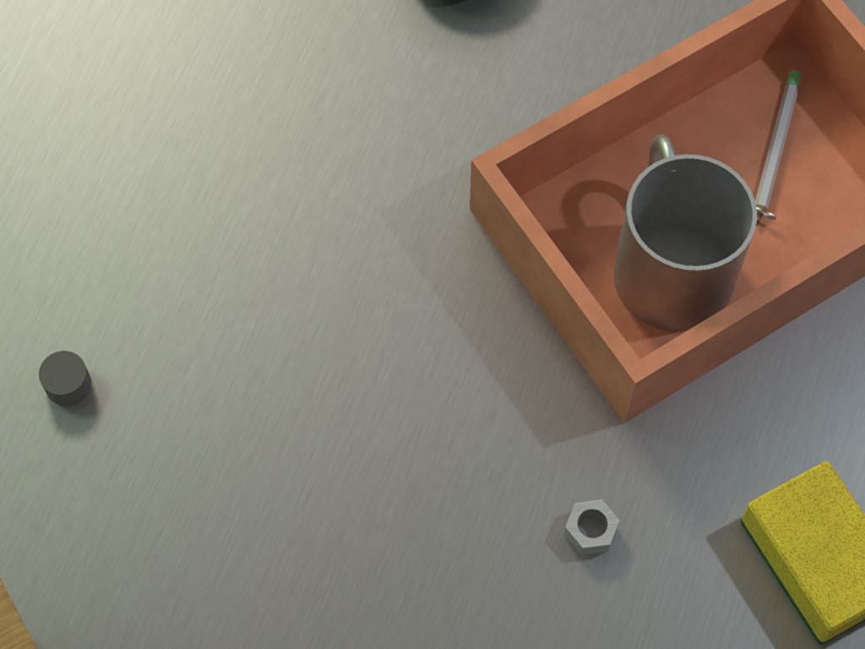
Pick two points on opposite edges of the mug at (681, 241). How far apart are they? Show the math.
Physical size: about 12.9 cm
Endpoints: (652, 325), (711, 158)
Size in the image = sqrt((711 - 652)^2 + (325 - 158)^2) = 177 px
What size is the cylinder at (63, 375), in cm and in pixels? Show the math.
Physical size: about 3.8 cm
Endpoints: (52, 353), (77, 402)
Size in the image = sqrt((77 - 52)^2 + (402 - 353)^2) = 55 px
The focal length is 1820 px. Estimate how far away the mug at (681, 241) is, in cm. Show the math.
Distance from the camera = focal length * physical size / size in the image = 1820 * 12.9 / 177 = 132.6 cm
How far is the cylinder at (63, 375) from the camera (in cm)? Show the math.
Distance from the camera = focal length * physical size / size in the image = 1820 * 3.8 / 55 = 125.7 cm
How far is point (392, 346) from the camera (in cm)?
129.7
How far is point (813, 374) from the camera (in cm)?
128.8
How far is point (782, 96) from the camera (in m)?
1.371
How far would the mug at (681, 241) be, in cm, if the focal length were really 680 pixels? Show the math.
Distance from the camera = focal length * physical size / size in the image = 680 * 12.9 / 177 = 49.6 cm
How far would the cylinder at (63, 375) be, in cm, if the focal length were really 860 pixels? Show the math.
Distance from the camera = focal length * physical size / size in the image = 860 * 3.8 / 55 = 59.4 cm
